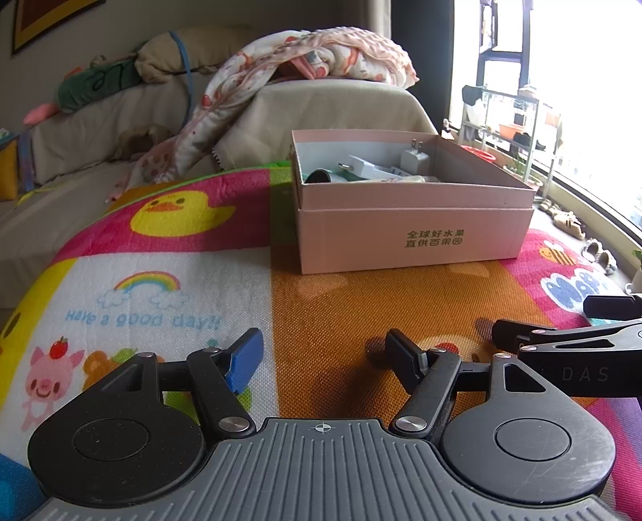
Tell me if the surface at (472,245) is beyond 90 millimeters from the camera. yes
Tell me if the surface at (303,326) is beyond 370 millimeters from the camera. no
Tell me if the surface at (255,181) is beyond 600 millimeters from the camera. no
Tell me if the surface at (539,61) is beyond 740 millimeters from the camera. yes
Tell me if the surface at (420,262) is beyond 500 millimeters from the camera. no
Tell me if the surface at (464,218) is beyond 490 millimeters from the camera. no
